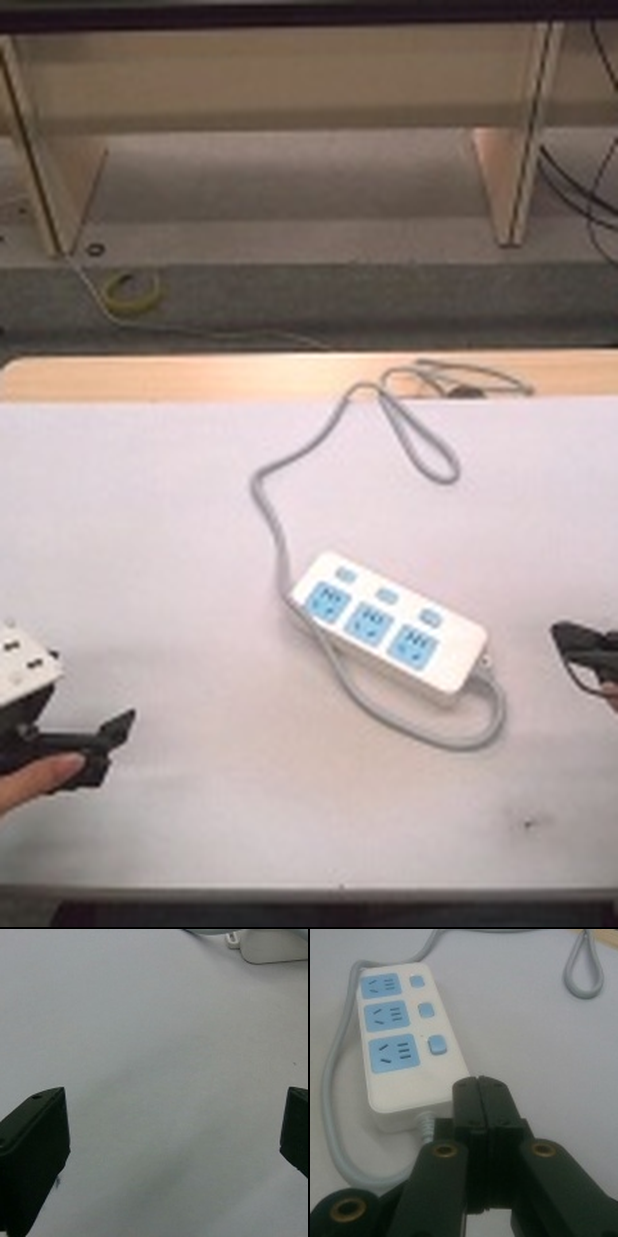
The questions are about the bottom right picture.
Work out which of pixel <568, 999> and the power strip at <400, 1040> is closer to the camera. The power strip at <400, 1040>.
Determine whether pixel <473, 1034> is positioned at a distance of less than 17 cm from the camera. No.
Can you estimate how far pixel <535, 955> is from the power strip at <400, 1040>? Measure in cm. 22.3 cm.
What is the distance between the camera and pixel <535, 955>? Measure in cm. 35.7 cm.
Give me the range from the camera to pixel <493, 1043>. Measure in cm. 26.7 cm.
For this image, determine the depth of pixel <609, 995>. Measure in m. 0.318 m.
